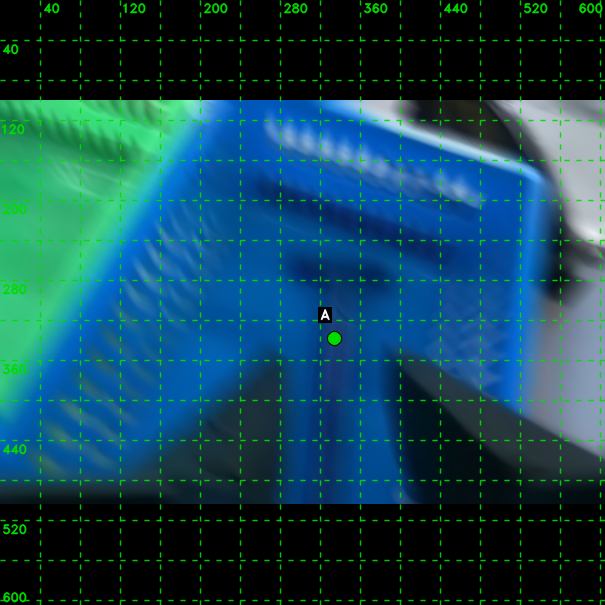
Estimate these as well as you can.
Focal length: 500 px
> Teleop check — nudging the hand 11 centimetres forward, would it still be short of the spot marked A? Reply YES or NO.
NO.
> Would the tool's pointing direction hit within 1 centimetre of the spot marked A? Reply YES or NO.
NO.
